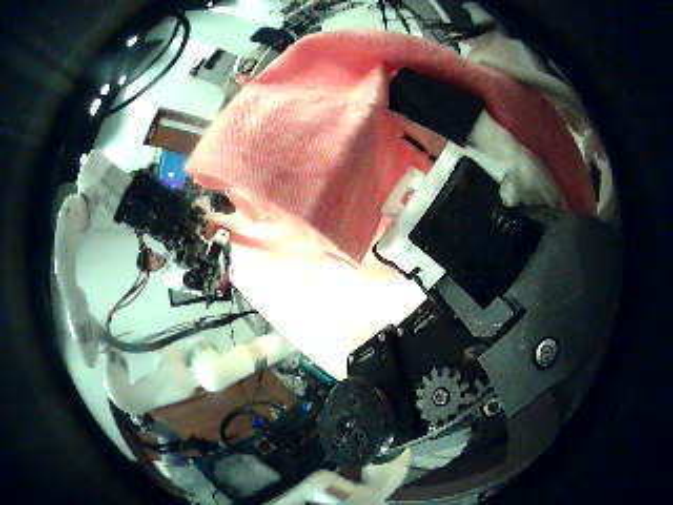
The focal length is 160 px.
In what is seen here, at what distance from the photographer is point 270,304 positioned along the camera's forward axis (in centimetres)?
48.3

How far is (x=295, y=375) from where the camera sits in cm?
49.1

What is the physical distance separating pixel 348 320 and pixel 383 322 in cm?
7.9

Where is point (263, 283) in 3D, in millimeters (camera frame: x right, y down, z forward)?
(-228, 117, 502)

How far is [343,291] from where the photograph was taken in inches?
12.85

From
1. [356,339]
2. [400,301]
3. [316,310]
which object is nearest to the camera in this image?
[400,301]

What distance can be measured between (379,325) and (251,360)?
0.360 metres

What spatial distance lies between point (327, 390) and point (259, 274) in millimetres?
447

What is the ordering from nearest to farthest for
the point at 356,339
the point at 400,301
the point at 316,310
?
the point at 400,301
the point at 356,339
the point at 316,310

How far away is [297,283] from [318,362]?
227mm

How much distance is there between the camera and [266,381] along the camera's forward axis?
122.0 cm

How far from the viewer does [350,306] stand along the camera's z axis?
0.317m

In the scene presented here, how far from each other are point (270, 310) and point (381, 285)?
385 mm

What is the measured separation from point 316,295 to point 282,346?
23.7cm

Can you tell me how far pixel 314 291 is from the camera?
1.226ft

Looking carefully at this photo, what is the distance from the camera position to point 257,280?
1.730 ft

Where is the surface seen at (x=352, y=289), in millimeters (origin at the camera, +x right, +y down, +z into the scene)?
(42, 84, 315)

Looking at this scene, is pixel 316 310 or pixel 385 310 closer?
pixel 385 310

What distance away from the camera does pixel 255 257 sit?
533mm

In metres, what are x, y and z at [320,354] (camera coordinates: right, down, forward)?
(-0.028, 0.276, 0.363)

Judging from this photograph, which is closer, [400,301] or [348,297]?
[400,301]

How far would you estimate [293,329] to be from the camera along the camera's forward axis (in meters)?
0.420
